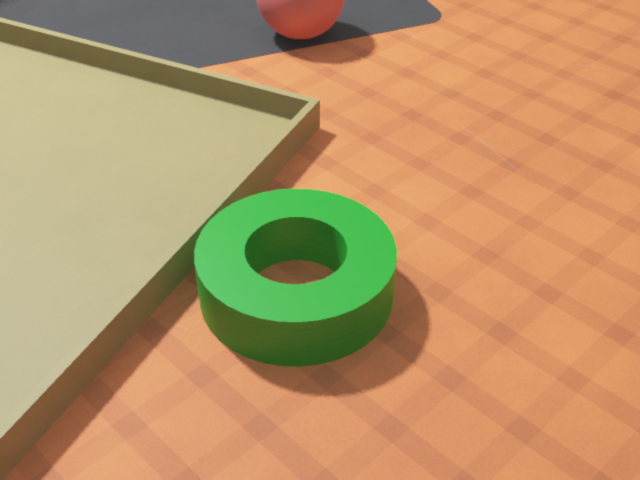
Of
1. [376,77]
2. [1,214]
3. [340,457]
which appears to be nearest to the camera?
[340,457]

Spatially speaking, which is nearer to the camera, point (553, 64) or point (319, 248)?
point (319, 248)

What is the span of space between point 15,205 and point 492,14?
0.259 m

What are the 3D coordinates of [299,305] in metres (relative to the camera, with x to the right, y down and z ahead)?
(-0.006, 0.019, 0.237)

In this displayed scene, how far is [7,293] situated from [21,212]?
42 mm

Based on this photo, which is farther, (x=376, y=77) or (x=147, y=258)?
(x=376, y=77)

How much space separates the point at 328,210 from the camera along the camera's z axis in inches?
10.68

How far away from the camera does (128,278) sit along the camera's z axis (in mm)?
269

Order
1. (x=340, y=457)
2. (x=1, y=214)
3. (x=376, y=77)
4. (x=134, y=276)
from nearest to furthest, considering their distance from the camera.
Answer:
(x=340, y=457)
(x=134, y=276)
(x=1, y=214)
(x=376, y=77)

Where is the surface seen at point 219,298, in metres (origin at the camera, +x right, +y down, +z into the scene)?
(-0.029, 0.017, 0.240)

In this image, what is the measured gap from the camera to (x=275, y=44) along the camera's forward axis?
1.313 ft

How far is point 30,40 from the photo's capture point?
1.267 ft

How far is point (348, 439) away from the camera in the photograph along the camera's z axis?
0.225 metres

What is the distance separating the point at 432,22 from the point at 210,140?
0.498ft

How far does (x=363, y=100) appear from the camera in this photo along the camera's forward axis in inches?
14.22

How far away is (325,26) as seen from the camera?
1.280 feet

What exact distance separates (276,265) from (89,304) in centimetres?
6.2

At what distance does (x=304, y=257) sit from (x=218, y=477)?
8.8 centimetres

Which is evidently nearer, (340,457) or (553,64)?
(340,457)

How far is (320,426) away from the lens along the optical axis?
0.228 metres

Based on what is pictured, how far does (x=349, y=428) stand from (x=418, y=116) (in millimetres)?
165

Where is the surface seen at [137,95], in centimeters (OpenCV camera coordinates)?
(-7.9, -6.2, 35.7)

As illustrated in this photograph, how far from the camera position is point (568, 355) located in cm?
24.9
